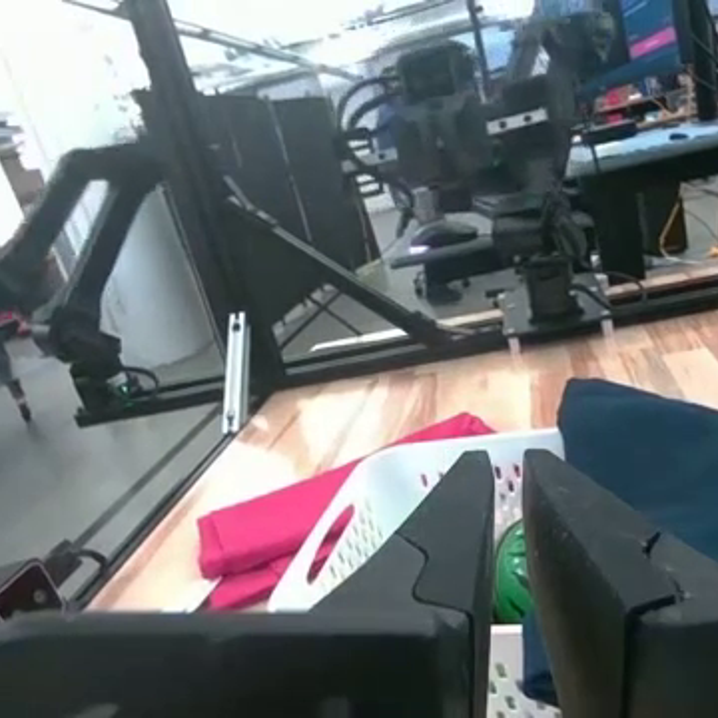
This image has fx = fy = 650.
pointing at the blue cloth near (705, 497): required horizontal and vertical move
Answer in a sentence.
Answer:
I'd say 10.1 cm to the right and 9.5 cm down.
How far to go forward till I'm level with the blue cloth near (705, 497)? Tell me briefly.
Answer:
Looks like 14.2 cm.
